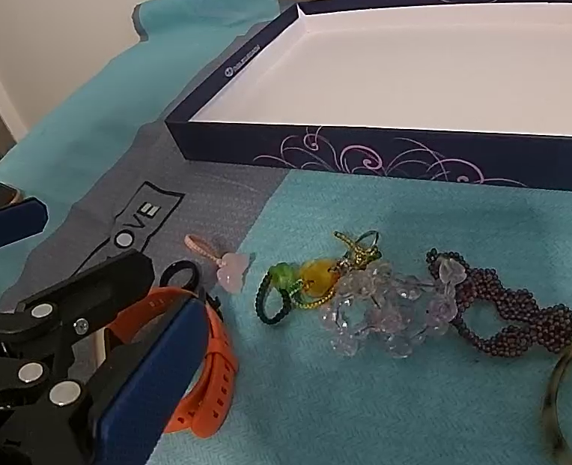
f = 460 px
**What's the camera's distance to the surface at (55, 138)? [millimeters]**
443 mm

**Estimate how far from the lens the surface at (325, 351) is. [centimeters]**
17.3 cm

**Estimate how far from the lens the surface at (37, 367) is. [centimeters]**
9.7 cm

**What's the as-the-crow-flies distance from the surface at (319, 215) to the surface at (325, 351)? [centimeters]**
7.5 cm

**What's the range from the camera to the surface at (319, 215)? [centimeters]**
22.6 cm

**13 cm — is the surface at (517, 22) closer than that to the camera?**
No

